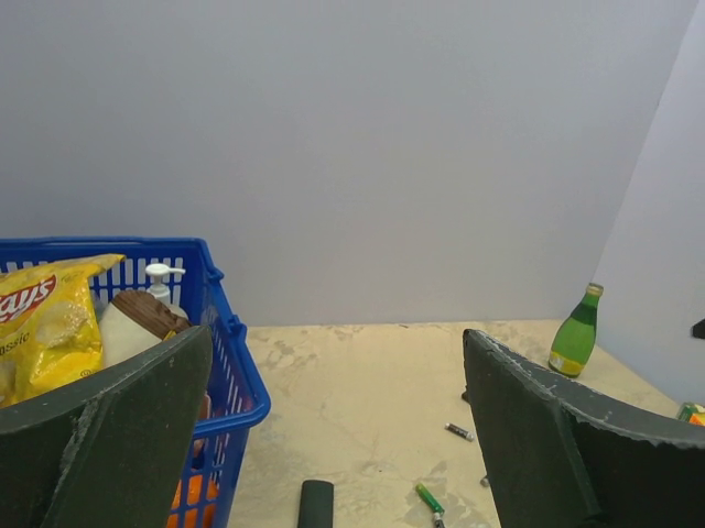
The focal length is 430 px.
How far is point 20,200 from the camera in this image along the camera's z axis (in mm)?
624

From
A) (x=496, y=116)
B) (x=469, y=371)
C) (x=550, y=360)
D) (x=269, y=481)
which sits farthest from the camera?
(x=550, y=360)

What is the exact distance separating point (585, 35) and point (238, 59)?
0.625 metres

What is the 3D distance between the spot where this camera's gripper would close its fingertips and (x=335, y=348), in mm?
658

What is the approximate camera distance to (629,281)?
956 millimetres

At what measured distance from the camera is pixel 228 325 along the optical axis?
43.7 cm

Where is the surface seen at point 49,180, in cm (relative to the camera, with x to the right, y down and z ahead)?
(-45.7, -12.7, 62.4)

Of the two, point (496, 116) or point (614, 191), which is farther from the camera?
point (614, 191)

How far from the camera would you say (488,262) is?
933 mm

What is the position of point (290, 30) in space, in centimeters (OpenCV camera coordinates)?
(-10.4, -35.5, 63.6)

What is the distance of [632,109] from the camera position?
878 millimetres

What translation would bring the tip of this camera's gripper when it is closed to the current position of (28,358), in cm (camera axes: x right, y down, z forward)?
(-30.6, 6.2, 25.4)

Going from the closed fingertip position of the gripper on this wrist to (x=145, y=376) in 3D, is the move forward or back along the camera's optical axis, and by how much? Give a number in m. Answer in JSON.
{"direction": "back", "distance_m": 0.048}

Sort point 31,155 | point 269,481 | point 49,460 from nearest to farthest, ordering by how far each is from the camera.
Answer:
point 49,460 → point 269,481 → point 31,155

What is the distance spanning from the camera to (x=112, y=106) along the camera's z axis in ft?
2.000

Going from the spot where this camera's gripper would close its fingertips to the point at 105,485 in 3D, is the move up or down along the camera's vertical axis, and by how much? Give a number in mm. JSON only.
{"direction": "down", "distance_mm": 19}

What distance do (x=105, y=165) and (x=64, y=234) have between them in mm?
130

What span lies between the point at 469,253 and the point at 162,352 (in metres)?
0.845

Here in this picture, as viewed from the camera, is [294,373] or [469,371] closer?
[469,371]

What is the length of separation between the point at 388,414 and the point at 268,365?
215mm

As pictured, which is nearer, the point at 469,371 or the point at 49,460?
the point at 49,460

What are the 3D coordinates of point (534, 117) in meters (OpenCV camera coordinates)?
(0.336, -0.289, 0.819)

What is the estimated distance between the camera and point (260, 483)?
506mm

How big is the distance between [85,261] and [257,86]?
13.92 inches

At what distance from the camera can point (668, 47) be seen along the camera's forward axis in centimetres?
84.2

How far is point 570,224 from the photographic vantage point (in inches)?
37.75

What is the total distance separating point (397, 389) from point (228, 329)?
0.367 metres
